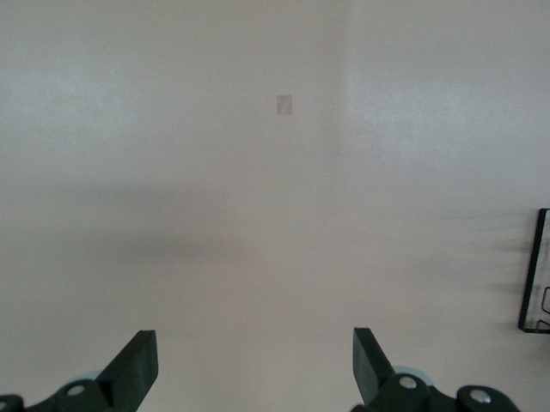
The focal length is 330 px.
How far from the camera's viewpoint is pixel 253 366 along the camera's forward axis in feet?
2.00

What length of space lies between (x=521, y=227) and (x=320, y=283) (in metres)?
0.36

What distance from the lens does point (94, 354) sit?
60.5 centimetres

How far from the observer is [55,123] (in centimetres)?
53.3

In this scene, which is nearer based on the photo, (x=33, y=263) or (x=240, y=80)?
(x=240, y=80)

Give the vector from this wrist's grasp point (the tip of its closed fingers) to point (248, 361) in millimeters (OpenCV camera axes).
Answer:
(-43, 217, 445)

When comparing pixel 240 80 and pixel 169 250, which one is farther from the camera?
pixel 169 250

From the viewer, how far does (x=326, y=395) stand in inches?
24.49

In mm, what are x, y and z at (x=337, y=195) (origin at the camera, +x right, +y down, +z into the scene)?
(99, -24, 557)

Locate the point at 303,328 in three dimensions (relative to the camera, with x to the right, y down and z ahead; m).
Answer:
(0.047, 0.214, 0.598)

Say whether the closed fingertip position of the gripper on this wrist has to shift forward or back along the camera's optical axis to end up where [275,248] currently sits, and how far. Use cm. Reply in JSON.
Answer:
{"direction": "forward", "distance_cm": 40.8}

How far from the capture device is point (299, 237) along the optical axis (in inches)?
22.39

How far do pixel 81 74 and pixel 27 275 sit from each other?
359 millimetres

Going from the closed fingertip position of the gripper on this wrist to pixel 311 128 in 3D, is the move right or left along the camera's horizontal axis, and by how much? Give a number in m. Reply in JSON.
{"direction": "right", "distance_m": 0.065}

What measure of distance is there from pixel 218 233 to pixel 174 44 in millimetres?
309

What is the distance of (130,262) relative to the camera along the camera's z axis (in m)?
0.57

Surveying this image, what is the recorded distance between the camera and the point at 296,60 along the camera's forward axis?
1.702ft

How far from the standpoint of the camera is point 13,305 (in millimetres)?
587

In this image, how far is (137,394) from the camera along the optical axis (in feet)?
0.43

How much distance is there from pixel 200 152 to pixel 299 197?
17.8 centimetres

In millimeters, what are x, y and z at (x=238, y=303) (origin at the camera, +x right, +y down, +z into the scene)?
(-69, 166, 589)

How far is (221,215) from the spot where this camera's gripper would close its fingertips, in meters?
0.41

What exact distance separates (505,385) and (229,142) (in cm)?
67.6

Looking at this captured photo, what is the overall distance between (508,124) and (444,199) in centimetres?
15.5

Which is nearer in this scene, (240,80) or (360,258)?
(240,80)
